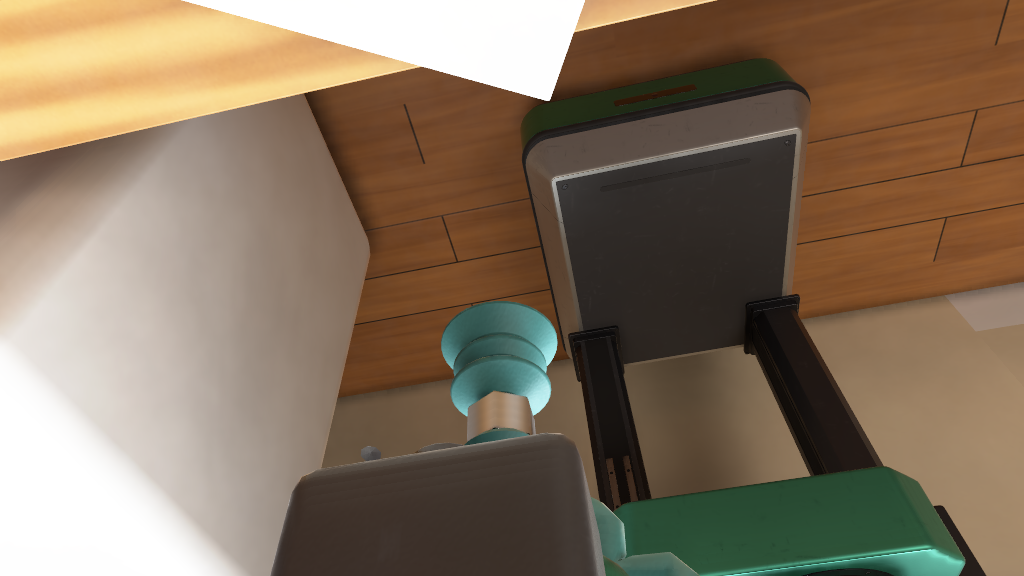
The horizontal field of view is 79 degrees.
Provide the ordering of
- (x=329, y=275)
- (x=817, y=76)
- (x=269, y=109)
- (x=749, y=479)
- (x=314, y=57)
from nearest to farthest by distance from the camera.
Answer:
(x=314, y=57) → (x=269, y=109) → (x=329, y=275) → (x=817, y=76) → (x=749, y=479)

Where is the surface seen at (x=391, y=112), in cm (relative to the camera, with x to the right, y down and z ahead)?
(-23.2, -33.8, 120.7)

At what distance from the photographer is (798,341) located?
113.4 cm

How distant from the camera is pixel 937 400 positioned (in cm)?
135.2

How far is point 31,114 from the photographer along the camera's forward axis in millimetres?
422

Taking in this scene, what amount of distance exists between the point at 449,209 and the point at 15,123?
0.95m

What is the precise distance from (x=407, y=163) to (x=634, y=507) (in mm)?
855

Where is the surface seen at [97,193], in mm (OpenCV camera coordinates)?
(-392, -89, 594)

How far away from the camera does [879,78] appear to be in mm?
1197

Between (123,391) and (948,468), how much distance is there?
140.9cm

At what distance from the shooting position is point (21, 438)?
0.49 meters

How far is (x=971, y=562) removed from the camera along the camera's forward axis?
0.77 meters

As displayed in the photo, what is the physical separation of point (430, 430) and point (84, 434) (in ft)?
3.57

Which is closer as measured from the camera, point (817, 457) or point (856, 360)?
point (817, 457)

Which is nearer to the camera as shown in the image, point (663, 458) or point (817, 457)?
point (817, 457)

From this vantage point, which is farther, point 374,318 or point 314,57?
point 374,318

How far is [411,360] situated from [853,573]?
1.21 metres

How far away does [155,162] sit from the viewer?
2.229ft

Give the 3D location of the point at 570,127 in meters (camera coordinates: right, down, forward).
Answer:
(0.098, -0.269, 1.053)

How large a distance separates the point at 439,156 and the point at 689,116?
502 mm

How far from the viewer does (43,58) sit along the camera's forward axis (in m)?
0.40

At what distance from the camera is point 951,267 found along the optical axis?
4.943ft

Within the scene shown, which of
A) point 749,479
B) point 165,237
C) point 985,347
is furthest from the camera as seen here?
point 985,347
